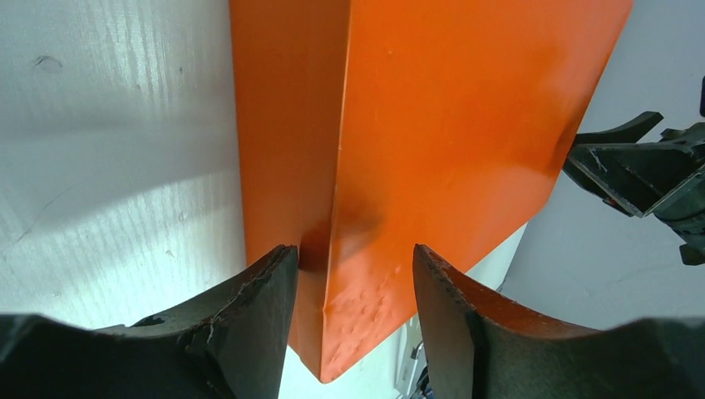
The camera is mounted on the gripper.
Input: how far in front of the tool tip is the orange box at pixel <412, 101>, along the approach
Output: approximately 3.5 centimeters
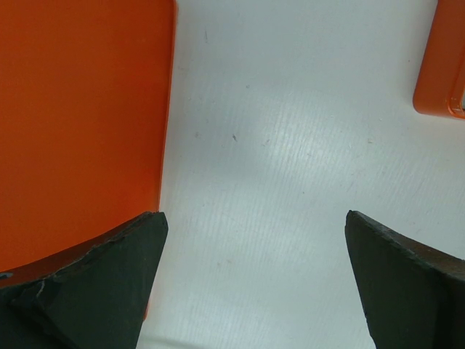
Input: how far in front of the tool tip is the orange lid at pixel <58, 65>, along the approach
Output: approximately 15.5 centimeters
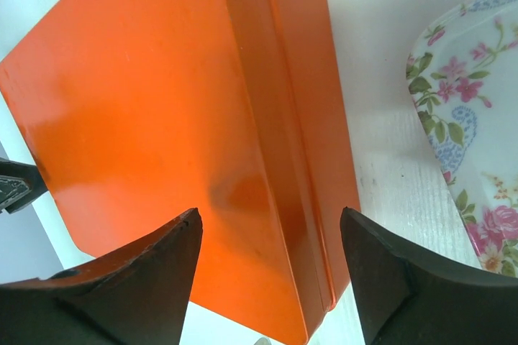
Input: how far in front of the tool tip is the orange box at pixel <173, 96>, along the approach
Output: approximately 4.2 centimeters
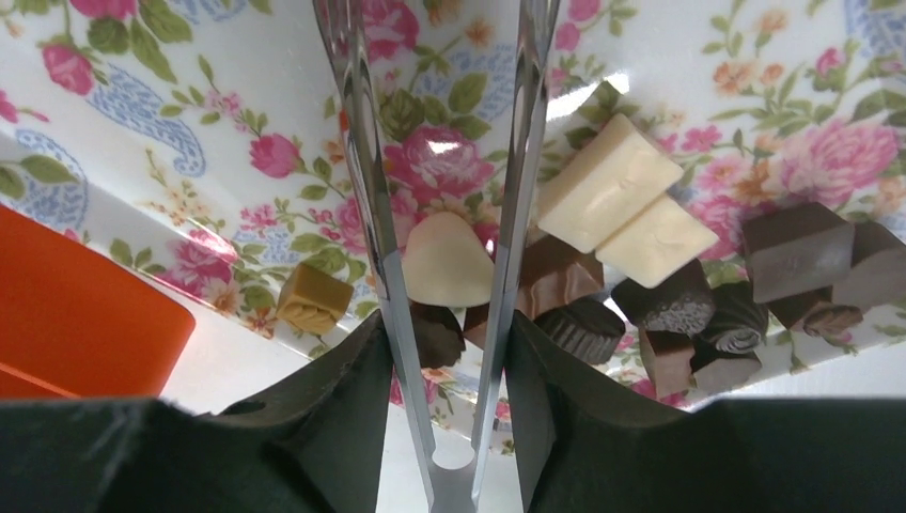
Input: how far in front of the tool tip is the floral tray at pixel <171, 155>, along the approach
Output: approximately 3.1 centimeters
